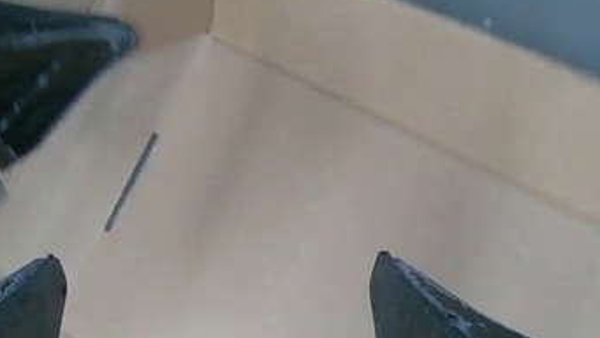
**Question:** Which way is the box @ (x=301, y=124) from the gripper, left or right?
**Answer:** right

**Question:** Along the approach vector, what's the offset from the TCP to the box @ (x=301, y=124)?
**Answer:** about 6.2 inches

